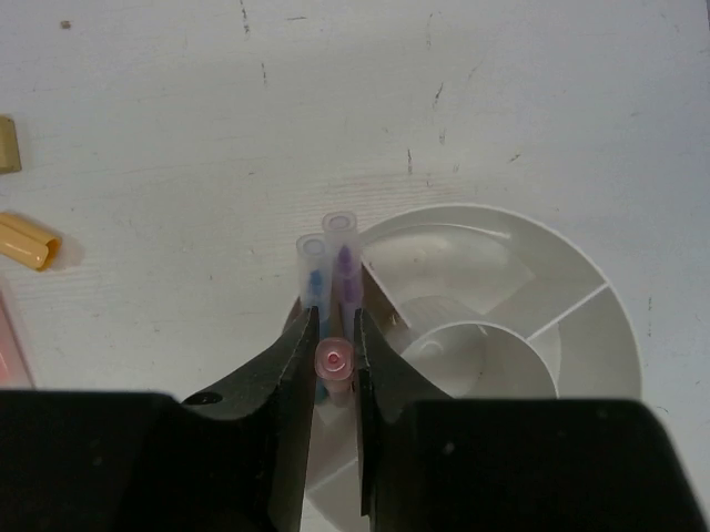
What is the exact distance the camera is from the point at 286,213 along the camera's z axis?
0.266 meters

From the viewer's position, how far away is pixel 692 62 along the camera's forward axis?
0.849 ft

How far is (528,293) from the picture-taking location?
0.787 feet

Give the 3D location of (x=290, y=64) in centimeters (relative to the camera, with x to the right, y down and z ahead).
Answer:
(-4.0, -12.7, 26.4)

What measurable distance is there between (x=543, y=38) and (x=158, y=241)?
266 mm

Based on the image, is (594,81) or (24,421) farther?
(594,81)

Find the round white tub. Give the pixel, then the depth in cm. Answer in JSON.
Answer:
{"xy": [577, 278], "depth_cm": 18.5}

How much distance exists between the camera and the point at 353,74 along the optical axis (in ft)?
0.863

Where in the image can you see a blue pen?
(313,266)

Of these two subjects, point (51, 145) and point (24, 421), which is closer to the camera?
point (24, 421)

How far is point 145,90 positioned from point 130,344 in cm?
15.8

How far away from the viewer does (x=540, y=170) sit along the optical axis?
262 millimetres

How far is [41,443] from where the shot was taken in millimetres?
32

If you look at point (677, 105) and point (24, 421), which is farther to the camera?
point (677, 105)

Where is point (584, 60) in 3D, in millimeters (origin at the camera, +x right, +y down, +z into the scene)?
(138, -128, 260)

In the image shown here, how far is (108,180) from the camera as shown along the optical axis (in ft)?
0.880

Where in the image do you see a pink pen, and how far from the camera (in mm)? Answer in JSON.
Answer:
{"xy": [334, 360], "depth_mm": 137}

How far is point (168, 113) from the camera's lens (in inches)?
10.48

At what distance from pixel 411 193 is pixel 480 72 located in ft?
0.277

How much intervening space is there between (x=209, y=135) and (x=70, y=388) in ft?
0.597

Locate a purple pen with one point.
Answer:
(345, 249)
